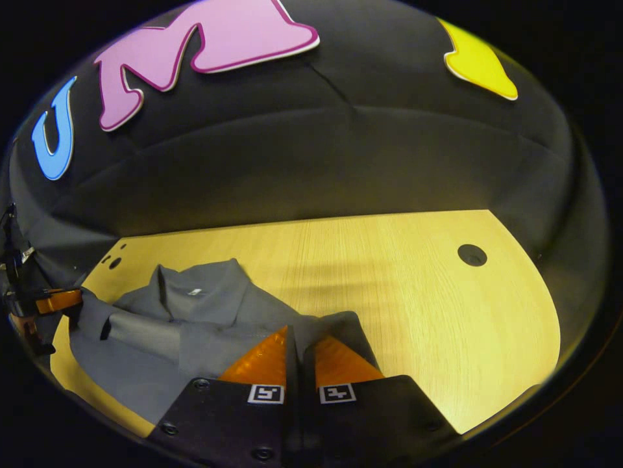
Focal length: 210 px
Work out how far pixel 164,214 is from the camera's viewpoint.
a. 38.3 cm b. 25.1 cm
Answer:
a. 38.3 cm
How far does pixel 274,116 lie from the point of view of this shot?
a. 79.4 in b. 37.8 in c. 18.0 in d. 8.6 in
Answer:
d. 8.6 in
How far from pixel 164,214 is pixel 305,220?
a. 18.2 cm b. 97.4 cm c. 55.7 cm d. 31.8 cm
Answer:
d. 31.8 cm
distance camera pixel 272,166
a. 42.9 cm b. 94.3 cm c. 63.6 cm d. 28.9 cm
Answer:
d. 28.9 cm
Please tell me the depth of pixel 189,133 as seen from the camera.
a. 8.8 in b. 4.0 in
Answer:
a. 8.8 in
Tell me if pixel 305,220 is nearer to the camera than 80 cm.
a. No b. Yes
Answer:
b. Yes
